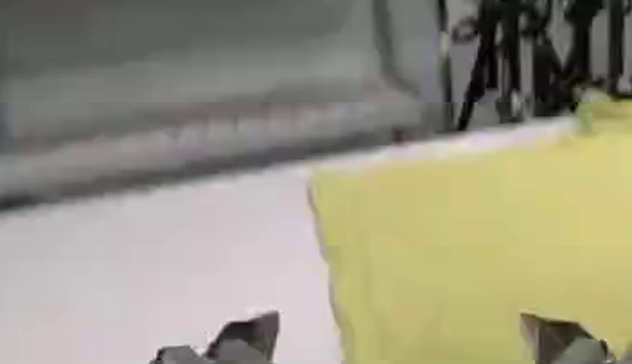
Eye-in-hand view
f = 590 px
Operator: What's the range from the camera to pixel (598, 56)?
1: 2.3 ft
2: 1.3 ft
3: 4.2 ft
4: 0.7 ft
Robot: 3
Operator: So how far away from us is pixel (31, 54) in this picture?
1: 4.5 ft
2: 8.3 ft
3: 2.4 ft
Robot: 1
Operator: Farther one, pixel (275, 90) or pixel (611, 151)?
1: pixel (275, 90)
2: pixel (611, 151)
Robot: 1
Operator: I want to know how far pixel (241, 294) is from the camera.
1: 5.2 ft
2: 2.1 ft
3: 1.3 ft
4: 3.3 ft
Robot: 3
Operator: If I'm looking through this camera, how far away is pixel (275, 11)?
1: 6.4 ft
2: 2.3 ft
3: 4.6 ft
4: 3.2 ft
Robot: 3
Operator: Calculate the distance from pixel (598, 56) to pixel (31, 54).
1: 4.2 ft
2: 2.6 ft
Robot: 1
